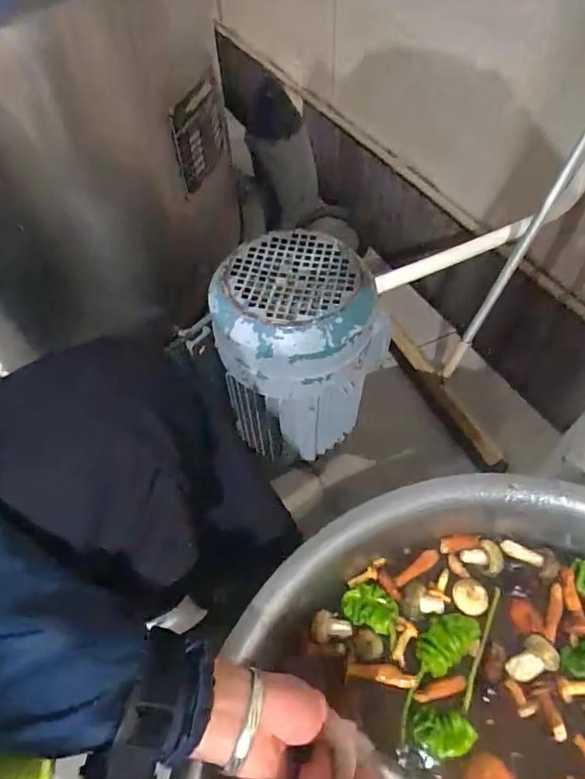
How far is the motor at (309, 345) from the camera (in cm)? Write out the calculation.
Endpoints: (302, 228), (302, 460)
Physical size ≈ 26.0 cm
Size in the image = 460 - 228 = 232 px
Focal length ≈ 470 px
Depth = focal length × physical size / size in the image = 470 × 26.0 / 232 = 52.7 cm
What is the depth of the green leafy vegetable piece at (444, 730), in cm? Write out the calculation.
Endpoints: (410, 734), (478, 734)
Physical size ≈ 5.4 cm
Size in the image = 478 - 410 = 68 px
Depth = focal length × physical size / size in the image = 470 × 5.4 / 68 = 37.3 cm
